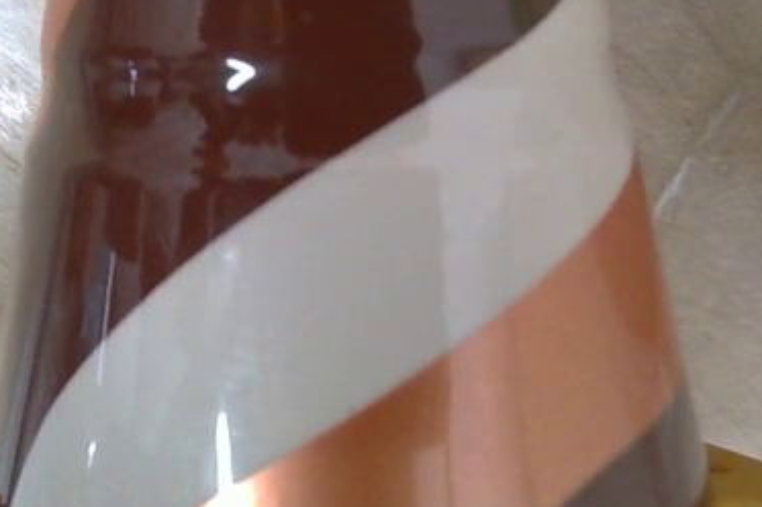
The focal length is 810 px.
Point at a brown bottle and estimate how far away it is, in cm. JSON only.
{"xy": [342, 403], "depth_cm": 5.1}
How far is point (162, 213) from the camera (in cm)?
5.4
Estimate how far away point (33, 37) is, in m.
0.077
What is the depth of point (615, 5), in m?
0.079
